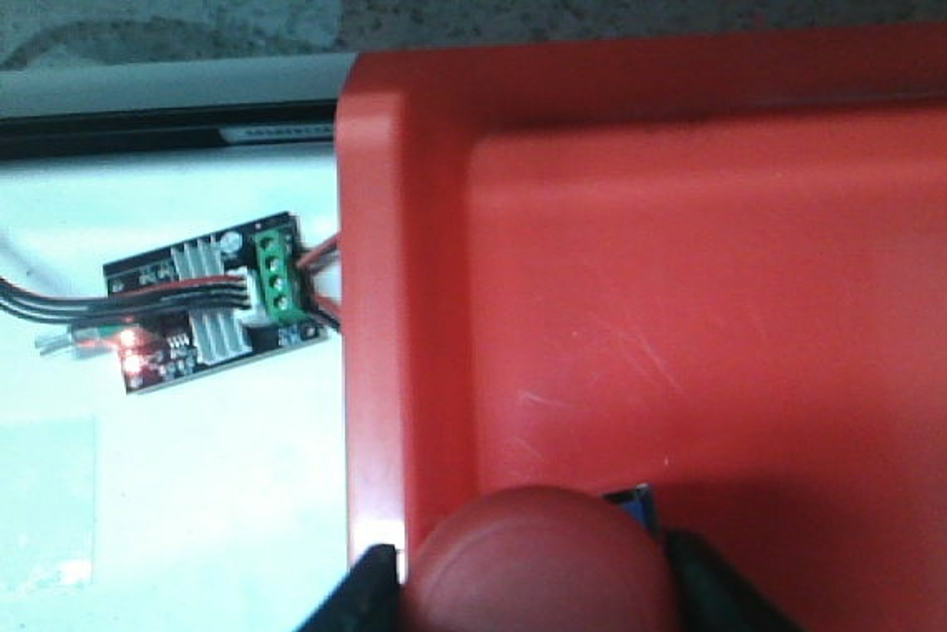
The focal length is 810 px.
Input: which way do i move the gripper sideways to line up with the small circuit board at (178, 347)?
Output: left
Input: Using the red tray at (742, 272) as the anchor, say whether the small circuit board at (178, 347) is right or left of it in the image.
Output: left
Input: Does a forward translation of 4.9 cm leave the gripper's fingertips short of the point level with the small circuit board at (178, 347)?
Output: yes
